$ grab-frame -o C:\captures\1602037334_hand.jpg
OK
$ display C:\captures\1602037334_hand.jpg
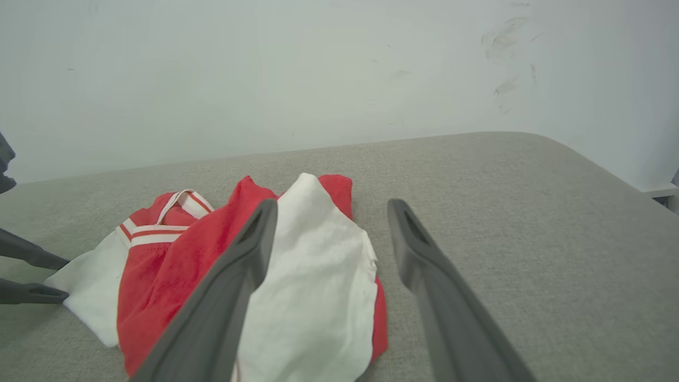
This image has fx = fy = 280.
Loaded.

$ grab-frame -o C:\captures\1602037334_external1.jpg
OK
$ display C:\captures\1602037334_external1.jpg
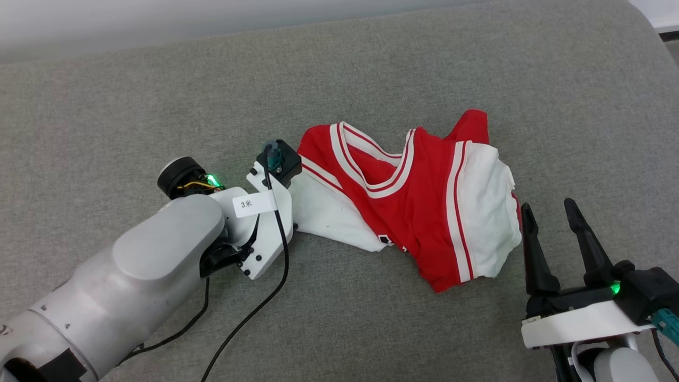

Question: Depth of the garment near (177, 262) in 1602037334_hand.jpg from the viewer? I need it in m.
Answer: 0.172 m.

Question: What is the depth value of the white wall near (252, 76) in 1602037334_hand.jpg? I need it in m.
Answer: 0.537 m.

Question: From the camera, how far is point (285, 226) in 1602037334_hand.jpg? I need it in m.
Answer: 0.169 m.

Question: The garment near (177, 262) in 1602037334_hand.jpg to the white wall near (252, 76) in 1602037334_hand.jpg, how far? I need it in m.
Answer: 0.460 m.

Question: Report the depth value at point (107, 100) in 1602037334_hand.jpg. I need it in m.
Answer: 0.551 m.

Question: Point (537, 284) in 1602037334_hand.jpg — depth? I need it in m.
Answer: 0.203 m.

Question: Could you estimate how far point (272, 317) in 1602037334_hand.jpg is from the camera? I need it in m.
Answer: 0.140 m.

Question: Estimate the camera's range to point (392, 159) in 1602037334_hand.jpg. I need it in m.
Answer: 0.381 m.

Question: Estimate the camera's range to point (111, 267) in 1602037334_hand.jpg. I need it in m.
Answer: 0.235 m.

